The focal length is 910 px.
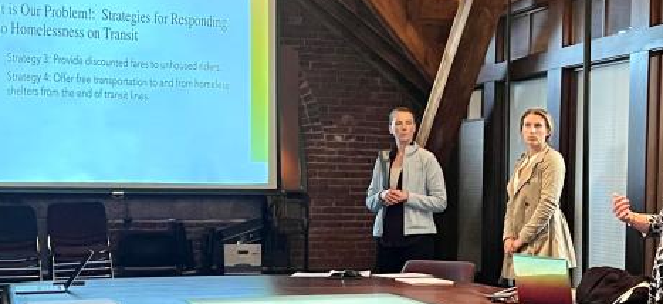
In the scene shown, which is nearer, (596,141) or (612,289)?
(612,289)

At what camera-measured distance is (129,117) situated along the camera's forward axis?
6.12m

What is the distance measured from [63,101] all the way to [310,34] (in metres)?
2.16

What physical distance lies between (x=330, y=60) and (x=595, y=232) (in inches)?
105

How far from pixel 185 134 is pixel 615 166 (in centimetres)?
283

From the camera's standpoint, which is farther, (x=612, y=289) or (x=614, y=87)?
(x=614, y=87)

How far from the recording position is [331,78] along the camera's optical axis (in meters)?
7.30

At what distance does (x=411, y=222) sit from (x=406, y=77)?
7.79ft

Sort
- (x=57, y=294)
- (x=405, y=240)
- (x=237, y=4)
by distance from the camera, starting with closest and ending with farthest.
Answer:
(x=57, y=294) → (x=405, y=240) → (x=237, y=4)

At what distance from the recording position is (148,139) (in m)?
6.16

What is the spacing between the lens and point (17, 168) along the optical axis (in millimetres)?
5896

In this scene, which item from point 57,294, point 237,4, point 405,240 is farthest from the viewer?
point 237,4

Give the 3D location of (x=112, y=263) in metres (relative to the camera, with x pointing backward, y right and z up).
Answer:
(-6.60, -1.59, -0.81)

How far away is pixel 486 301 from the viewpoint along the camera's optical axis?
9.42ft

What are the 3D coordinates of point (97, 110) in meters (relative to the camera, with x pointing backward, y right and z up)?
(-6.02, -1.55, 0.28)

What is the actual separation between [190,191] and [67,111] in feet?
3.19

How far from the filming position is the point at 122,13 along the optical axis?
609 centimetres

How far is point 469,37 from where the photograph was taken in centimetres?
612

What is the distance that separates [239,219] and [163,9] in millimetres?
1772

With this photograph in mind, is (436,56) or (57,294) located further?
(436,56)

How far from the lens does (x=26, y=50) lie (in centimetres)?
585

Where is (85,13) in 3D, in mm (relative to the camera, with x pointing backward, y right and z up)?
(-6007, -1626, 916)

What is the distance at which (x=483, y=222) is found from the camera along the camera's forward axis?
664 centimetres
